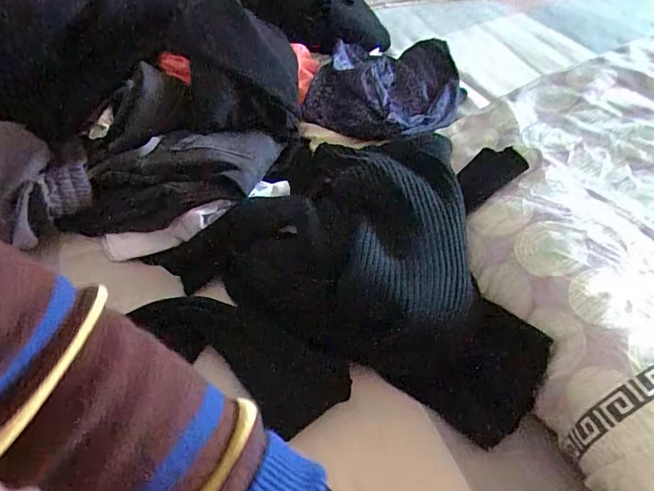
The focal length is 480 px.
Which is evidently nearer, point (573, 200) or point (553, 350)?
point (553, 350)

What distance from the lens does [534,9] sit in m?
1.107

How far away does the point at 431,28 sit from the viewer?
107.9 cm

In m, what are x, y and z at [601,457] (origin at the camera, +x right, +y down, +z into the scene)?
(0.197, 0.152, 0.344)

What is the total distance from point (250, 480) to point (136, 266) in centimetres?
42.3

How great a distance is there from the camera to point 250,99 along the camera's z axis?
627mm

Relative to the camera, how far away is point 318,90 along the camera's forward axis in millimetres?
717

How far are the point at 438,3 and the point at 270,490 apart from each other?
43.42 inches

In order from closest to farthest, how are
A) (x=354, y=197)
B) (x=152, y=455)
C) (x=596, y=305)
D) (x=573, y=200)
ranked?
(x=152, y=455) < (x=596, y=305) < (x=573, y=200) < (x=354, y=197)

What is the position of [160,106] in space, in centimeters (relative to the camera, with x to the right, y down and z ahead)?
(-22.2, -18.6, 64.1)

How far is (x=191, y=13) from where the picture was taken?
67.9cm

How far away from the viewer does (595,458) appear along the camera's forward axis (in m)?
0.348

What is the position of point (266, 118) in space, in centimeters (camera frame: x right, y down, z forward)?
(-8.1, -17.2, 64.9)

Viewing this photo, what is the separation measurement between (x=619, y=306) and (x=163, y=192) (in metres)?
0.484

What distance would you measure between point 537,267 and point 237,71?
0.431 m

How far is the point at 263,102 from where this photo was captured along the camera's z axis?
63.6 cm

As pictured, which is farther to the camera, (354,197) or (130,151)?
(130,151)

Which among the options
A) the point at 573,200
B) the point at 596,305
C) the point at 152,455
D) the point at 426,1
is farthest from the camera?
the point at 426,1

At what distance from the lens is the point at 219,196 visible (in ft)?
1.857

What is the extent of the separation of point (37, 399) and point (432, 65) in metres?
0.722

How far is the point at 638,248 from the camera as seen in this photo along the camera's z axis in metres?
0.412

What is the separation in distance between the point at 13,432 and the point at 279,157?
48.2 cm

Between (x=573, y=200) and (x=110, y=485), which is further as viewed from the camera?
(x=573, y=200)
